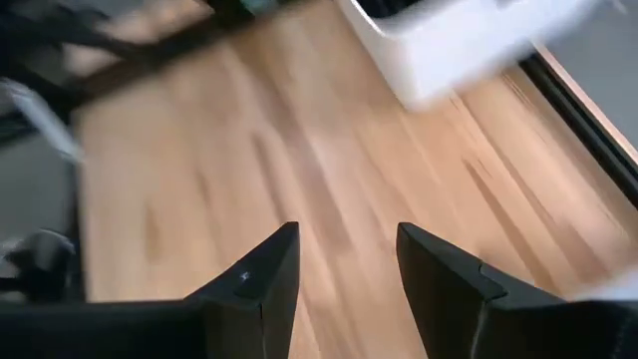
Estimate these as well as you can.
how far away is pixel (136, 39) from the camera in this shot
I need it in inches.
Somewhere near 26.2 in.
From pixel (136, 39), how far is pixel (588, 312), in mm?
Around 818 mm.
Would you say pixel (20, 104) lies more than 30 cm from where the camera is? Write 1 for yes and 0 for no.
1
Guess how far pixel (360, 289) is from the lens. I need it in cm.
About 41.2 cm.
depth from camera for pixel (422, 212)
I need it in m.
It's roughly 0.425 m from the lens.
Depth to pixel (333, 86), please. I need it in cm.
Pixel (333, 86) sits about 52.2 cm away.
